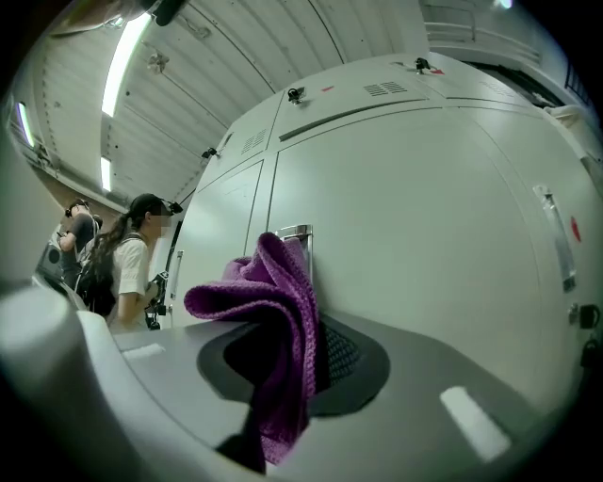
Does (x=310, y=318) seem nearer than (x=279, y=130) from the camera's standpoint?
Yes

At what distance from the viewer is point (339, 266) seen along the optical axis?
0.370 feet

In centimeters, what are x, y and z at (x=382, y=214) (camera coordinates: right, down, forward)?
(6.9, -2.0, 11.0)

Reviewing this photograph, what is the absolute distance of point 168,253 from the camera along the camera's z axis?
2599mm

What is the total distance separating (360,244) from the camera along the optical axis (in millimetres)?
111

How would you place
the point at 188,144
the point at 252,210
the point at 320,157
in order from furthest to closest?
the point at 188,144
the point at 252,210
the point at 320,157

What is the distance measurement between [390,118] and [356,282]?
21.3 centimetres

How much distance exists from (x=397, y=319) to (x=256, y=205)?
0.197 m

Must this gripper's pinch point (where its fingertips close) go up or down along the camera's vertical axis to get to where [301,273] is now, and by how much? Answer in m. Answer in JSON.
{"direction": "up", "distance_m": 0.028}

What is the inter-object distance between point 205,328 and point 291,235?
0.107 metres

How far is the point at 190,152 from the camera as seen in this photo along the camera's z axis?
1643 mm

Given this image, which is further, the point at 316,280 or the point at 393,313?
the point at 316,280

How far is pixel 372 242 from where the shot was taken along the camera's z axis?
0.106 meters

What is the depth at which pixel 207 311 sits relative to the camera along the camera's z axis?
0.072 meters

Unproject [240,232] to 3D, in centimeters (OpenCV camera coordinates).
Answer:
(-8.1, -0.7, 18.5)

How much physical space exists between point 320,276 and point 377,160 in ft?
0.428

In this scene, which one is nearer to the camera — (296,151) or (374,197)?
(374,197)

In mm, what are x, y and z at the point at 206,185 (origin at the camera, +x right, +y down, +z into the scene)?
(-252, -142, 332)

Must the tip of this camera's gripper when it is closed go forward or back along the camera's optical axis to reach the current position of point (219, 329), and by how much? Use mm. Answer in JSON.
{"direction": "back", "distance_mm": 43}

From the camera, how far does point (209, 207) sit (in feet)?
0.877

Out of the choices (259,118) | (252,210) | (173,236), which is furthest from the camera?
(173,236)

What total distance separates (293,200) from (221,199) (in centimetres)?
17.2

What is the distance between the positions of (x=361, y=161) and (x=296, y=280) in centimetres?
13.8

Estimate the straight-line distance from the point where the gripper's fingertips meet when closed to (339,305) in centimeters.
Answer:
3.8

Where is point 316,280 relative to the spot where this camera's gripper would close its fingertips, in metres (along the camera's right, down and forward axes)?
(0.021, -0.017, 0.011)

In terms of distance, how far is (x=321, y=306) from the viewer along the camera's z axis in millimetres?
108

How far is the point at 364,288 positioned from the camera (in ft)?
0.323
